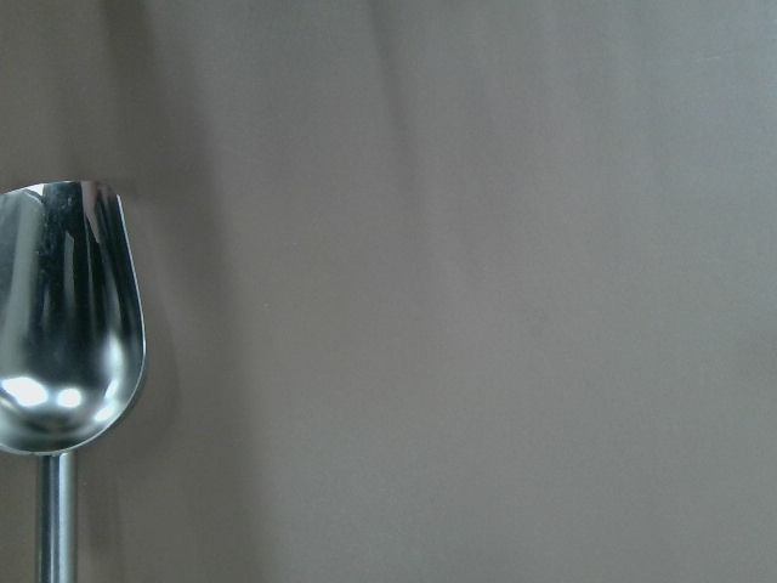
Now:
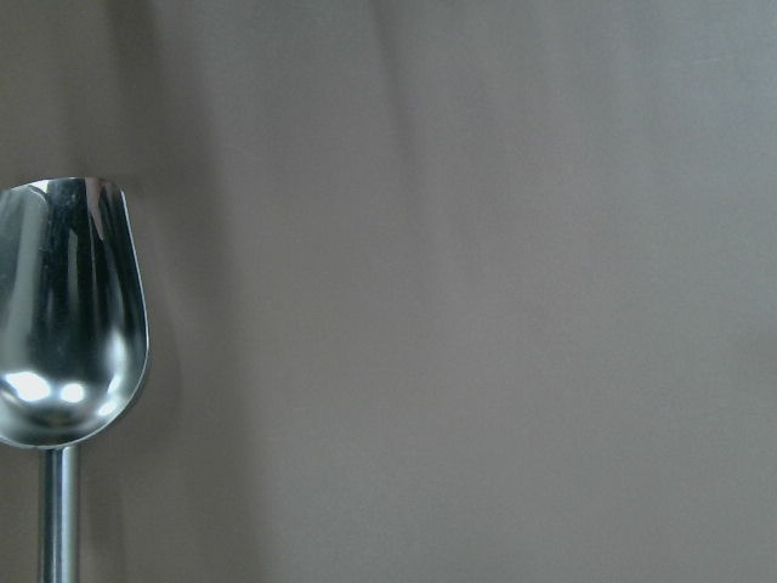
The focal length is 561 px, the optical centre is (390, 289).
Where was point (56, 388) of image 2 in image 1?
[53, 393]
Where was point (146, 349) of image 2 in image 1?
[143, 353]
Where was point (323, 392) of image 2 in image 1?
[322, 396]
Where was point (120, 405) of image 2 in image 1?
[118, 409]
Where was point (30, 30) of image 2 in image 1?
[26, 33]
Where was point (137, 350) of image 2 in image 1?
[134, 354]
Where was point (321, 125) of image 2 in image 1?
[318, 127]
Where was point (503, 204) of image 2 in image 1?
[502, 205]
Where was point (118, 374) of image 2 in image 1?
[115, 379]
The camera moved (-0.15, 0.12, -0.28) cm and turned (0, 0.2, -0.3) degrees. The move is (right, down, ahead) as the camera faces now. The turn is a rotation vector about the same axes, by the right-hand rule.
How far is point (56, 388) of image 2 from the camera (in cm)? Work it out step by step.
In image 1: (53, 393)
Lens distortion: small
Corrected for the turn = (53, 393) rotated by (0, -0.2, 0.3) degrees = (50, 391)
Disparity in x = 50 - 56 = -6 px, too small to triangulate
Estimated depth: about 29.9 cm
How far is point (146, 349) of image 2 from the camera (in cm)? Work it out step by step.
In image 1: (143, 353)
Lens distortion: small
Corrected for the turn = (143, 353) rotated by (0, -0.2, 0.3) degrees = (140, 352)
Disparity in x = 140 - 146 = -6 px, too small to triangulate
Estimated depth: about 30.0 cm
